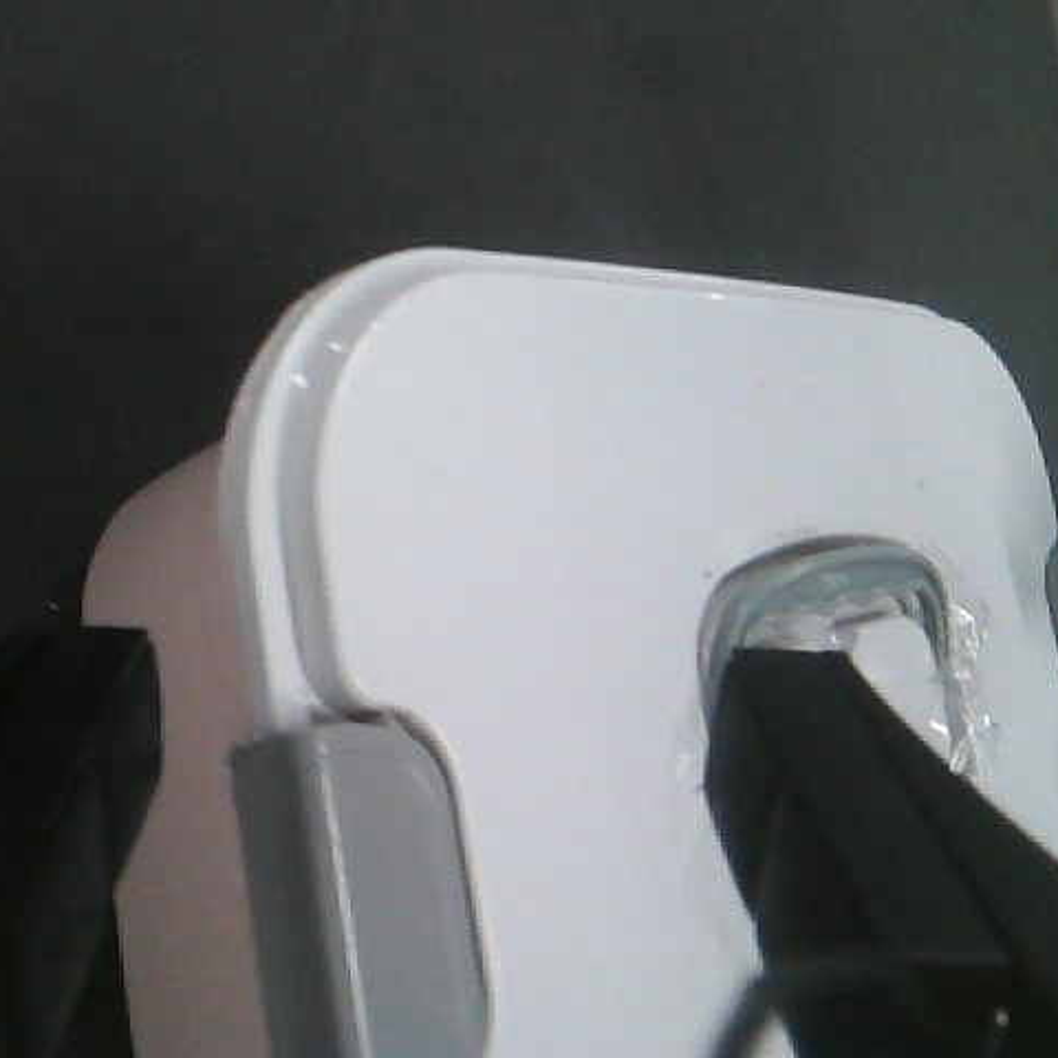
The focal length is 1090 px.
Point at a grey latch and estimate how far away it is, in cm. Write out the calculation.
Position in the image: (360, 880)
Edge pixels: (250, 908), (468, 877)
Span in the image = √((468 - 250)² + (908 - 877)²) = 220 px
Actual span ≈ 3.7 cm
Distance from the camera = focal length × actual span / span in the image = 1090 × 3.7 / 220 = 18.3 cm
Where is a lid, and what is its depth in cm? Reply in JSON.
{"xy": [622, 505], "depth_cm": 22.8}
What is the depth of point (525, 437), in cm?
21.5
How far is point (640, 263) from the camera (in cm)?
50.1
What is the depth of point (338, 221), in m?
0.401
